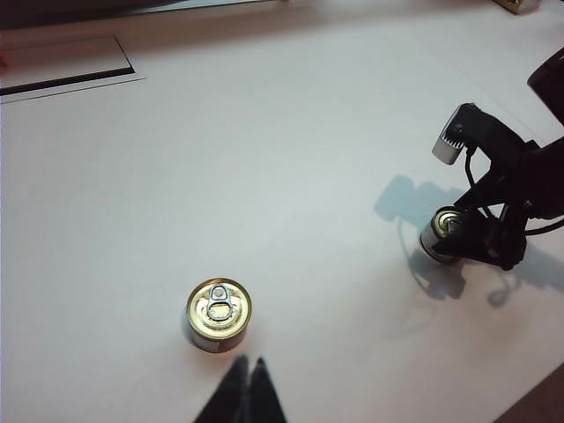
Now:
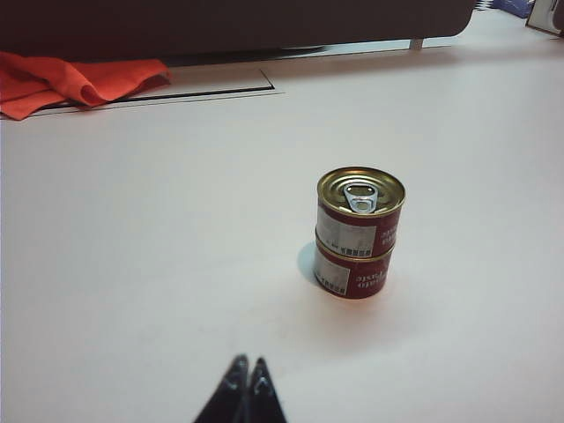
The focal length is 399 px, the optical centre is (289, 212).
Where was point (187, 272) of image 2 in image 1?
[77, 351]
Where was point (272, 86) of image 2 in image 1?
[131, 68]
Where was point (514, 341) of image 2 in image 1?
[333, 368]
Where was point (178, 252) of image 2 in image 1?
[64, 328]
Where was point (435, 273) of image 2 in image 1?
[285, 314]
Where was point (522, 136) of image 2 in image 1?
[365, 139]
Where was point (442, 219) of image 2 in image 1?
[294, 253]
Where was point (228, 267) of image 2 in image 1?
[115, 338]
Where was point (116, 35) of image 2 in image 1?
out of view
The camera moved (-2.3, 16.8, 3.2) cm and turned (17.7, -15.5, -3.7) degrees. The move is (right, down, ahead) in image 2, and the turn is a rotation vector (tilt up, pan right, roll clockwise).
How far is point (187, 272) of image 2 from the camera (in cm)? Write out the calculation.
In image 1: (77, 351)
Lens distortion: small
With the camera's turn undone = (77, 351) rotated by (-17.7, 15.5, 3.7) degrees = (167, 473)
Disparity in y = 473 - 272 = 201 px
Pixels from centre = 473 - 212 = 261 px
Depth = (focal length · move down - pixels from centre · move ahead) / disparity = (399 · 16.8 - 261 · 3.2) / 201 = (6703.2 - 835.2) / 201 = 5868 / 201 = 29.2 cm
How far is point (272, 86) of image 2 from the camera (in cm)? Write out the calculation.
In image 1: (131, 68)
Lens distortion: small
With the camera's turn undone = (131, 68) rotated by (-17.7, 15.5, 3.7) degrees = (257, 197)
Disparity in y = 197 - 86 = 111 px
Pixels from centre = 197 - 212 = -15 px
Depth = (focal length · move down - pixels from centre · move ahead) / disparity = (399 · 16.8 - (-15) · 3.2) / 111 = (6703.2 - (-48)) / 111 = 6751.2 / 111 = 60.8 cm
